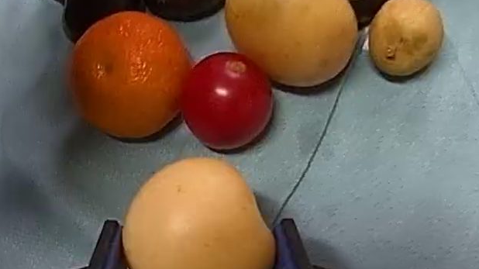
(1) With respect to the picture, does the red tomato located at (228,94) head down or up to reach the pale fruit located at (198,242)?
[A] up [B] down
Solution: B
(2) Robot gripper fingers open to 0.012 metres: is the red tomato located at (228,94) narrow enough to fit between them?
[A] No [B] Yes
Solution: A
